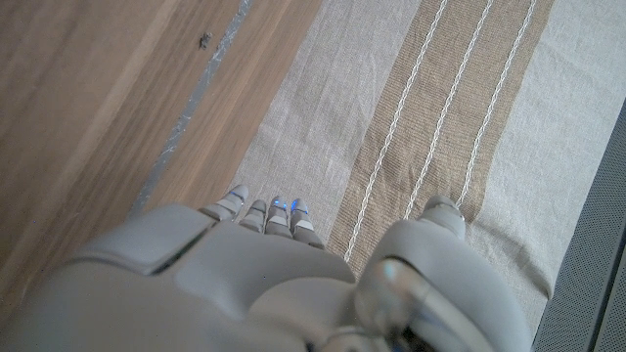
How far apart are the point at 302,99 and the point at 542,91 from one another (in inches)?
24.77

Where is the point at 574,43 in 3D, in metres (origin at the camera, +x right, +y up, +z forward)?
(0.690, 0.347, 0.584)

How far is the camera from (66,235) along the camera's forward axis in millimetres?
158

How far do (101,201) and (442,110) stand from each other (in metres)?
0.633

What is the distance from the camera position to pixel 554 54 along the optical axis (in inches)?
22.71

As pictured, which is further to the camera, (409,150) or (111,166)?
(409,150)

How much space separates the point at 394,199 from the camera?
1.716 feet

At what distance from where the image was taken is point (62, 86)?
0.116m

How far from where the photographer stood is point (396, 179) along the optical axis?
0.522 metres

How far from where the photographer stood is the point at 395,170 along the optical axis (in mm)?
521

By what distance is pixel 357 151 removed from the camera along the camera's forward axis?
1.693 ft

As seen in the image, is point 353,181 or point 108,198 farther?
point 353,181

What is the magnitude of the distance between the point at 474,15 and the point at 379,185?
0.482 metres

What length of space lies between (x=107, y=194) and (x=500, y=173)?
0.735m

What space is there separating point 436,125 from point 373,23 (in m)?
0.279

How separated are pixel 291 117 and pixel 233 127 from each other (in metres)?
0.175

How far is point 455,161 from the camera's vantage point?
533 mm

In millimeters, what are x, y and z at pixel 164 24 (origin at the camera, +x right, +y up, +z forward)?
(-110, 106, 157)

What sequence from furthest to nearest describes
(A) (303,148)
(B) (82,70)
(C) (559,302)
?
(C) (559,302) → (A) (303,148) → (B) (82,70)

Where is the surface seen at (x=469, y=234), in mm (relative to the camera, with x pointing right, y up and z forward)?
(377, -116, 540)

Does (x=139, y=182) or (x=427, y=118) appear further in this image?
(x=427, y=118)

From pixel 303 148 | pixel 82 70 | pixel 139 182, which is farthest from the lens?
pixel 303 148

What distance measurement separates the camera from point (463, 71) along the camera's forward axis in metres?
0.551
